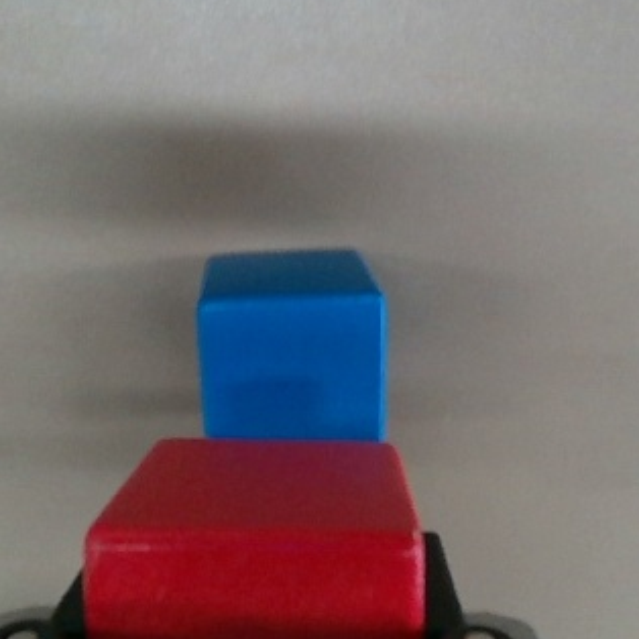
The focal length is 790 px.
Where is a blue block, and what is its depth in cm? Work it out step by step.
Location: (289, 346)
Edges: (198, 345), (387, 345)
Apparent size = 387 − 198 = 189 px
Physical size ≈ 5.0 cm
Depth = focal length × physical size ÷ apparent size = 790 × 5.0 ÷ 189 = 20.9 cm
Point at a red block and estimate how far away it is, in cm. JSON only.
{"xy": [251, 591], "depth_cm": 12.5}
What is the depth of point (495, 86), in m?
0.241
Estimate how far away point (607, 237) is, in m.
0.258
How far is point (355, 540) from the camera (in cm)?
12.6
